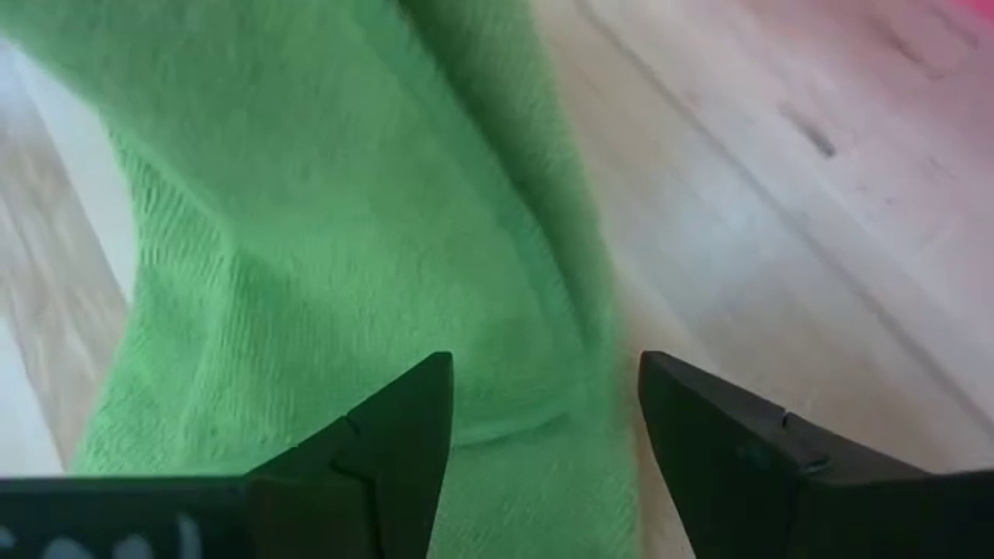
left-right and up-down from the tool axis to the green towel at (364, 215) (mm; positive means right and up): -48, 24
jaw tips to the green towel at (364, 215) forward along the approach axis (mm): 41
